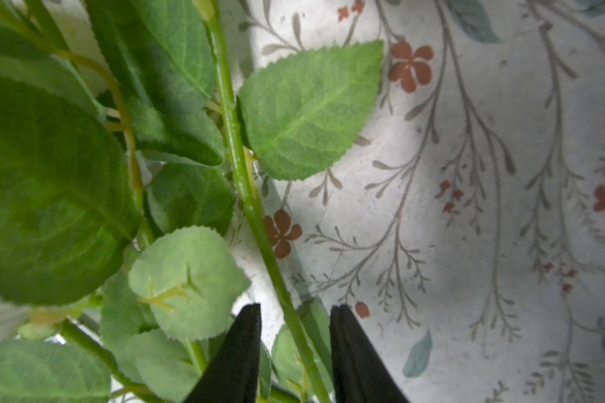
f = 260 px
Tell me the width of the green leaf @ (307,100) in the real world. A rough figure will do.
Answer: About 4 centimeters across.
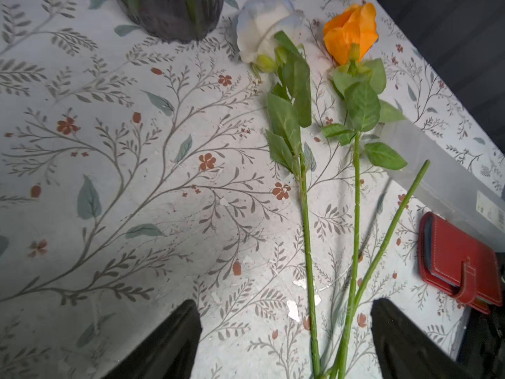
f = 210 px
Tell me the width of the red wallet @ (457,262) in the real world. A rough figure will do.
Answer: About 11 centimeters across.
